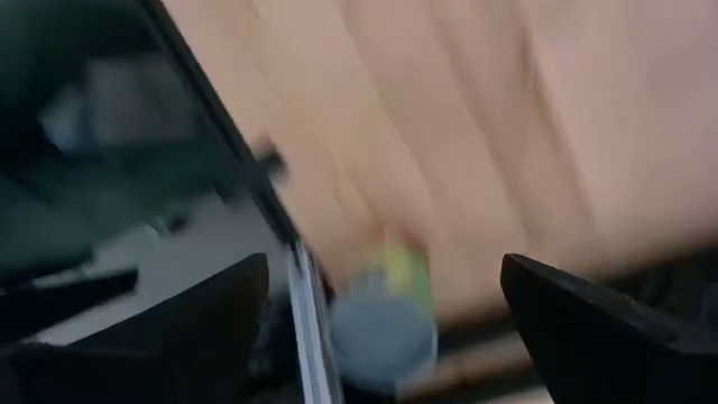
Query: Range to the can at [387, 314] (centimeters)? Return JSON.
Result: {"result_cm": 20.4}
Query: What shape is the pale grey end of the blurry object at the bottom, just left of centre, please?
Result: It looks roughly round.
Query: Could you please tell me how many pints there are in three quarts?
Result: There are six pints in three quarts.
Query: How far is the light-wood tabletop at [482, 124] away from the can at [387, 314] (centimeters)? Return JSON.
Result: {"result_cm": 13.6}
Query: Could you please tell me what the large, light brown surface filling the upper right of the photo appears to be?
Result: A wooden tabletop
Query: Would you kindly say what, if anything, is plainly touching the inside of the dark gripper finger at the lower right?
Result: Nothing that can be seen
